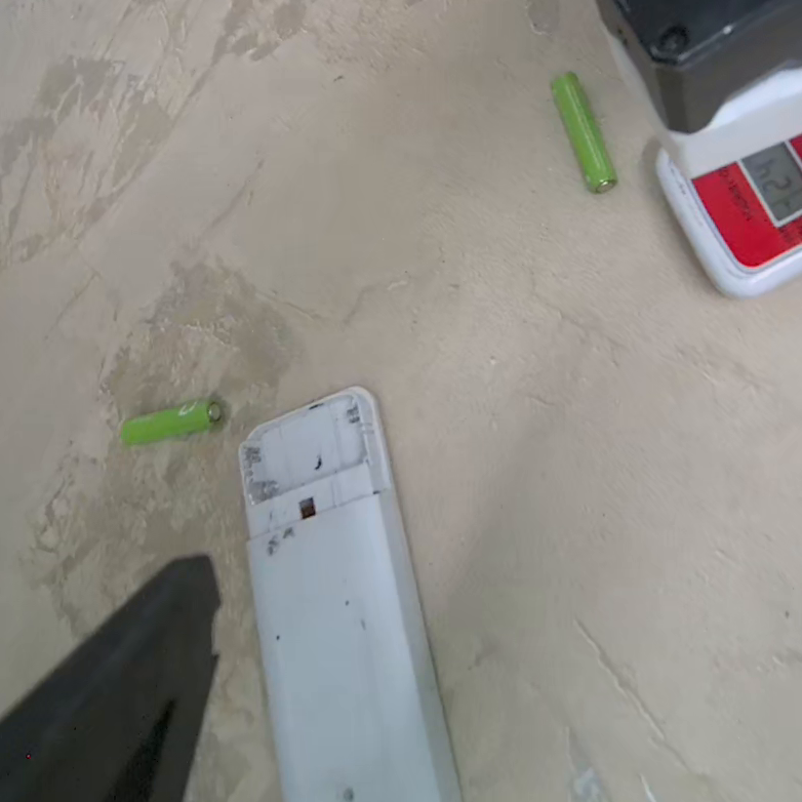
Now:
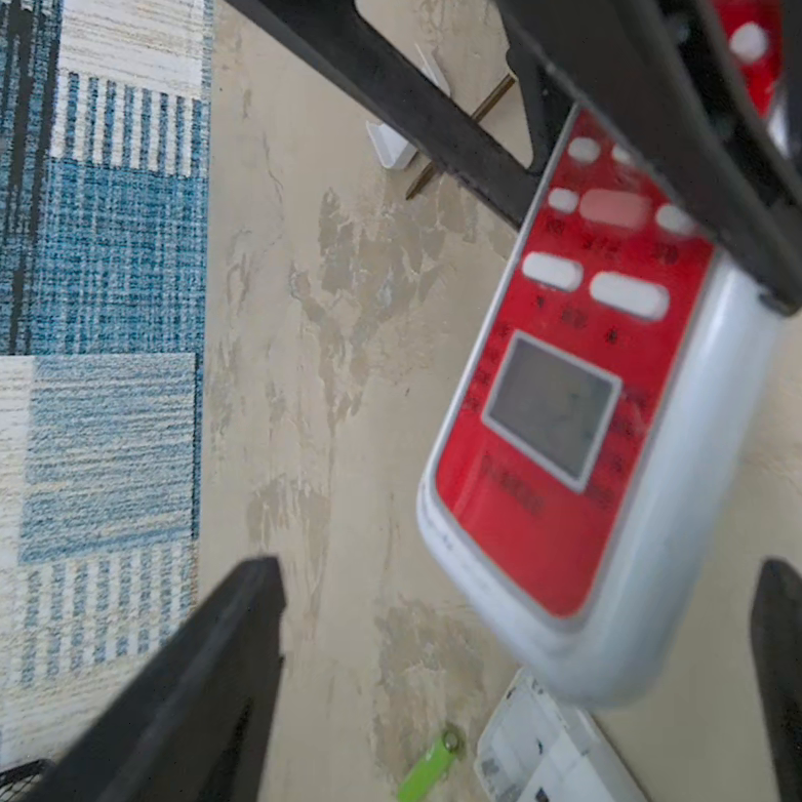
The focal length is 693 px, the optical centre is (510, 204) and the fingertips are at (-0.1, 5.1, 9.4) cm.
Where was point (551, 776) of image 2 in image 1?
[328, 495]
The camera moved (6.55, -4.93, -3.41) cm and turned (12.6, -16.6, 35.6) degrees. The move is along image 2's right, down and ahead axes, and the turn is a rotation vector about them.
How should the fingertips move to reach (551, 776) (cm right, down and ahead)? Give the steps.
In image 1: (328, 495)
Lens distortion: small
With the camera's turn undone = (328, 495) rotated by (-12.6, 16.6, -35.6) degrees = (792, 687)
Parallax in x = 792 − 551 = 241 px
Pixels from centre = 792 − 510 = 282 px
Depth = (focal length × move right − pixels from centre × move ahead) ÷ parallax = (693 × 6.55 − 282 × (-3.41)) ÷ 241 = (4539.15 − (-961.62)) ÷ 241 = 5500.77 ÷ 241 = 22.8 cm
Right of the camera ≈ 1.4 cm
Down from the camera ≈ 17.7 cm
From the fingertips = (right, down, depth) − fingertips = (1.4, 17.7, 22.8) − (-0.1, 5.1, 9.4) = (1.5, 12.6, 13.4) cm
Would the fingertips close on that exact spot? no
